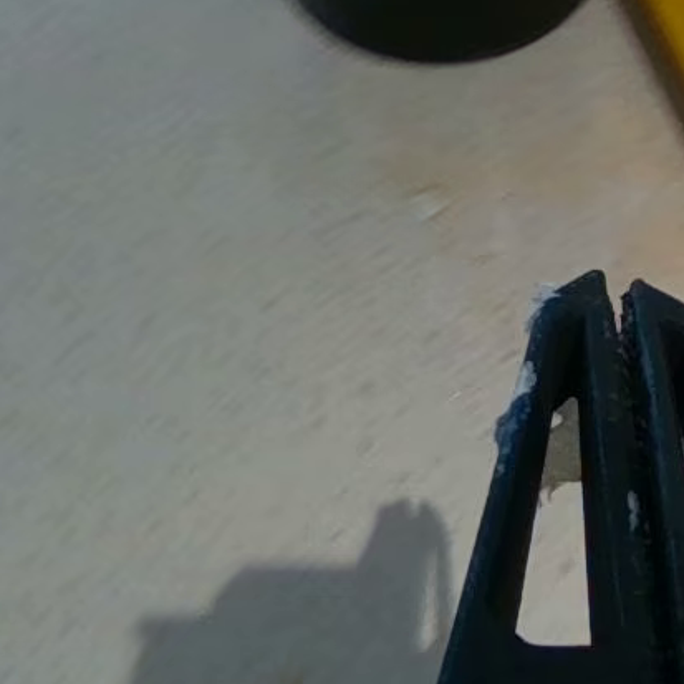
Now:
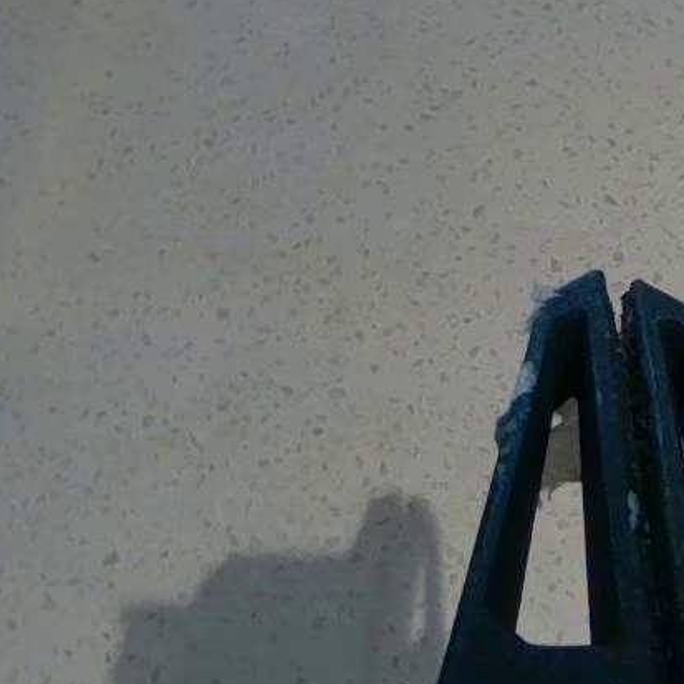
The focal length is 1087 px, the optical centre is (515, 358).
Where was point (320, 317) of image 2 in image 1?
[57, 484]
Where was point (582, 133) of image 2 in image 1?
[325, 248]
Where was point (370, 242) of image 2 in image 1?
[107, 395]
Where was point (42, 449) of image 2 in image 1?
out of view
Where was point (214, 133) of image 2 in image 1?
out of view
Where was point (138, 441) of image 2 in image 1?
out of view
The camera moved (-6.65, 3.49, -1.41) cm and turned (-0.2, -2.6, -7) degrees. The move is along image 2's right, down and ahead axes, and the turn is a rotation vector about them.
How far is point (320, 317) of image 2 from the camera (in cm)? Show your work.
Match in image 1: (57, 484)
Lens distortion: small
Without the rotation = (57, 484) rotated by (0.2, 2.6, 7) degrees = (103, 425)
Shift in x = 103 - 320 = -217 px
Pixels from centre = 103 - 515 = -412 px
Depth = (focal length * move right - pixels from centre * move ahead) / shift = (1087 * (-6.65) - (-412) * (-1.41)) / (-217) = (-7228.55 - 580.92) / (-217) = -7809.47 / (-217) = 36.0 cm
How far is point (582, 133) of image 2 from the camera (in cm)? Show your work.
Match in image 1: (325, 248)
Lens distortion: small
Without the rotation = (325, 248) rotated by (0.2, 2.6, 7) degrees = (390, 226)
Shift in x = 390 - 582 = -192 px
Pixels from centre = 390 - 515 = -125 px
Depth = (focal length * move right - pixels from centre * move ahead) / shift = (1087 * (-6.65) - (-125) * (-1.41)) / (-192) = (-7228.55 - 176.25) / (-192) = -7404.8 / (-192) = 38.6 cm
